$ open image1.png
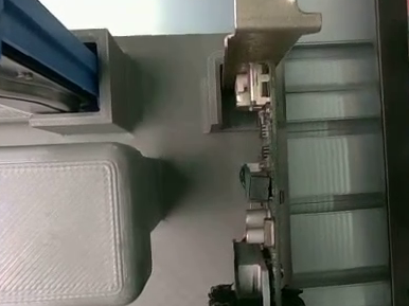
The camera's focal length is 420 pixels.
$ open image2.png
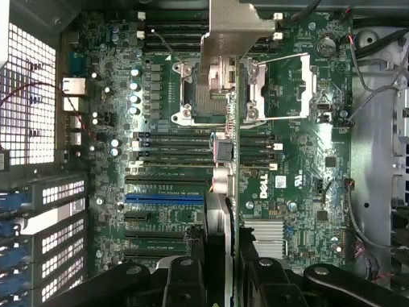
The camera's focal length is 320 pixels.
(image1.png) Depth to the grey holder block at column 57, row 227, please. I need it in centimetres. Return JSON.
{"result_cm": 6.8}
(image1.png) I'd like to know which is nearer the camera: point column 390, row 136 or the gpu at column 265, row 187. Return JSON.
{"result": "gpu at column 265, row 187"}
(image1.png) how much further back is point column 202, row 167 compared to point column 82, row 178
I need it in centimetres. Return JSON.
{"result_cm": 13.9}
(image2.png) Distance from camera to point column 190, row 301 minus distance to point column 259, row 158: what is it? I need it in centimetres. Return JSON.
{"result_cm": -25.6}
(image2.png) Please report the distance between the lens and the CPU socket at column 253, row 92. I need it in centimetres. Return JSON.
{"result_cm": 33.4}
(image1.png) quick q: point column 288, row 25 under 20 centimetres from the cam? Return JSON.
{"result": true}
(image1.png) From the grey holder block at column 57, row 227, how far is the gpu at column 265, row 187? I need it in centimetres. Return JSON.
{"result_cm": 8.6}
